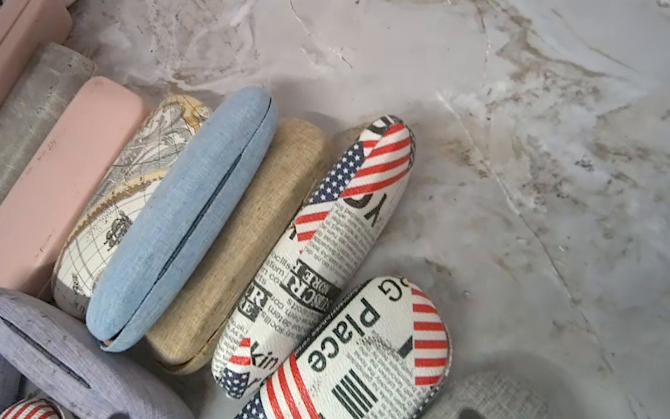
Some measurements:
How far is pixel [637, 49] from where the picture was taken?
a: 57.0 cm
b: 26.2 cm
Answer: b
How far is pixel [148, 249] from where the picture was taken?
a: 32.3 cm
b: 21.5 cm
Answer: b
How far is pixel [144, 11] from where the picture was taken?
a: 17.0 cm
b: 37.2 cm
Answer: b
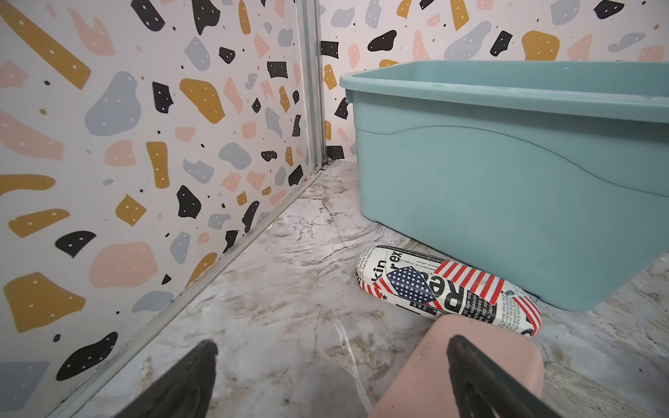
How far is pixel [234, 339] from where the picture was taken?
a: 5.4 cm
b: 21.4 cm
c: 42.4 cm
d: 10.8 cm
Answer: b
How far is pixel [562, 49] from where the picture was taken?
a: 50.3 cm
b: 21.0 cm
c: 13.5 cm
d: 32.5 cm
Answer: d
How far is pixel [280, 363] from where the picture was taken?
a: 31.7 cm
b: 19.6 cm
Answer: b
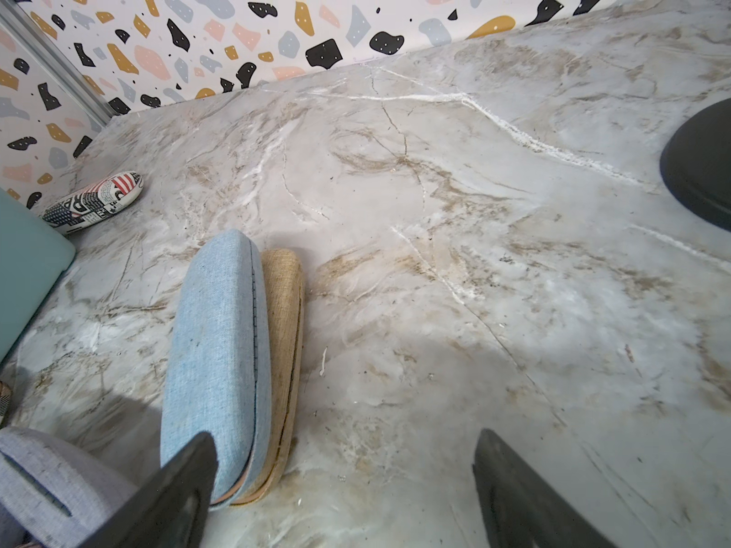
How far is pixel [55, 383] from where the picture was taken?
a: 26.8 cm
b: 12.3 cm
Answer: a
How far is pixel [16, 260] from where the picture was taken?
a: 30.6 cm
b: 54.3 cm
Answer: a
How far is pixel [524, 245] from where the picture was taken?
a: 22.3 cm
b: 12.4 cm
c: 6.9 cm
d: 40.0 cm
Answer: a
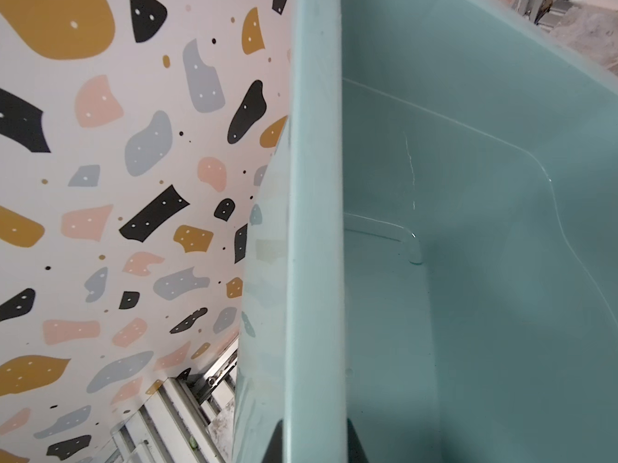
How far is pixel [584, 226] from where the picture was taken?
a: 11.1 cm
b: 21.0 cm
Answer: b
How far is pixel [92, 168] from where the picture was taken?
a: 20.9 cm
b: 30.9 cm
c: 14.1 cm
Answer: a
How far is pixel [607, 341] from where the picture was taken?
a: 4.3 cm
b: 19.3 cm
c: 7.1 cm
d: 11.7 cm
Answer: b
